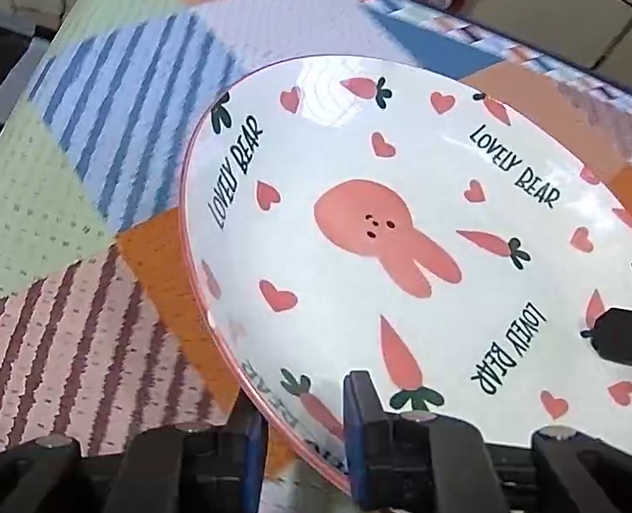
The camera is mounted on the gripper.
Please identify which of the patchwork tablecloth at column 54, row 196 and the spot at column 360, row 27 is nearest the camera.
the patchwork tablecloth at column 54, row 196
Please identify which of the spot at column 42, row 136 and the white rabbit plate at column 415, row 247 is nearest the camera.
the white rabbit plate at column 415, row 247
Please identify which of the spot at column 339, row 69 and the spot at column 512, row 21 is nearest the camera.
the spot at column 339, row 69
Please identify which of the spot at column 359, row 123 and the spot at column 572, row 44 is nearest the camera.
the spot at column 359, row 123
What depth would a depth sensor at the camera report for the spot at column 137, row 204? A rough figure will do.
roughly 29 centimetres
